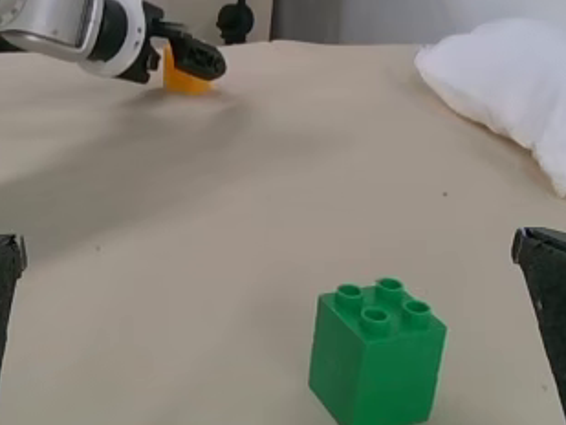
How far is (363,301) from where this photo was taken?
259 millimetres

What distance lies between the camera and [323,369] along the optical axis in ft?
0.858

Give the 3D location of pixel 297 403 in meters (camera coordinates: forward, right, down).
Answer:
(0.262, 0.005, 0.069)

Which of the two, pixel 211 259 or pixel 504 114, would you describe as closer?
pixel 211 259

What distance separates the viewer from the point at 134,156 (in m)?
0.477

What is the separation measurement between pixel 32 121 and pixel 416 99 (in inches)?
13.74

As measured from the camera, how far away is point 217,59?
61.4 cm

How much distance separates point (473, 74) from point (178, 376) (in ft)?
1.487

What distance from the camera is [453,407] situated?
269 mm

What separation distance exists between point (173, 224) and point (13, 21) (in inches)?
7.27

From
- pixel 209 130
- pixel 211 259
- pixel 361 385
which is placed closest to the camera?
pixel 361 385

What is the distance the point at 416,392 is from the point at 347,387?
2.5cm

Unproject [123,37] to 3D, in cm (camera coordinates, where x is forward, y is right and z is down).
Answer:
(52.3, -11.8, -13.0)

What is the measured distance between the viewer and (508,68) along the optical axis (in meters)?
0.606

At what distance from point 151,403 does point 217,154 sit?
263mm

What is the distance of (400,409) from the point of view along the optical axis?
253mm

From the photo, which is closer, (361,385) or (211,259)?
(361,385)

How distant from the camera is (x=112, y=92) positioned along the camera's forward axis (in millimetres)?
619

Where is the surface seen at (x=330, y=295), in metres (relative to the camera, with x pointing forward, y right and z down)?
(0.262, 0.017, 0.030)

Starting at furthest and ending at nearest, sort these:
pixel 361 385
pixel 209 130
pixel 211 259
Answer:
pixel 209 130, pixel 211 259, pixel 361 385

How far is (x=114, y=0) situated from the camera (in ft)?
1.706
